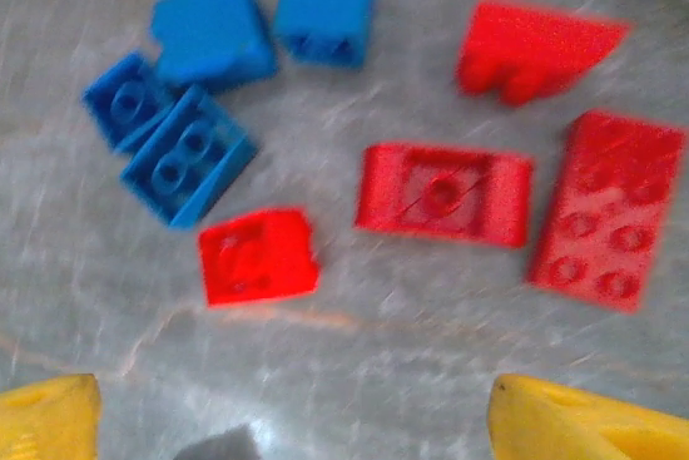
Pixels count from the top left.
Is the x-value of the studded blue plastic brick near (208, 26) larger than that of the blue lego near (322, 23) in the image?
No.
Looking from the camera, where would a wedge on the blue lego near (322, 23) stop it from drifting sideways into the studded blue plastic brick near (208, 26), right or left?
Left.
